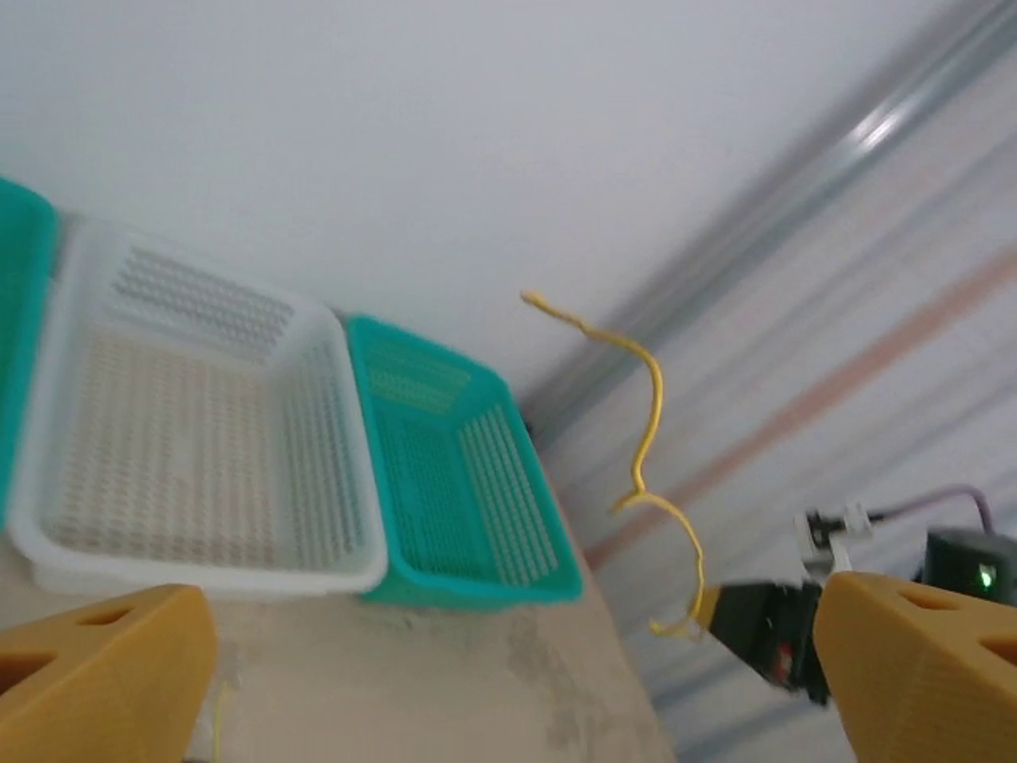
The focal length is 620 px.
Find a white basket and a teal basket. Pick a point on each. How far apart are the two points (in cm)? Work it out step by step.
White basket: pixel (196, 453), depth: about 57.1 cm
Teal basket: pixel (474, 533), depth: about 77.9 cm
Offset in the image plane: about 27.8 cm
Depth offset = 77.9 - 57.1 = 20.8 cm
Distance = sqrt(offset in the image plane^2 + depth offset^2) = sqrt(27.8^2 + 20.8^2) = 34.7 cm
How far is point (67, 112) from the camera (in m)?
0.56
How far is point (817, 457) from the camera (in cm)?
81.0
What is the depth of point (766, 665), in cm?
40.3
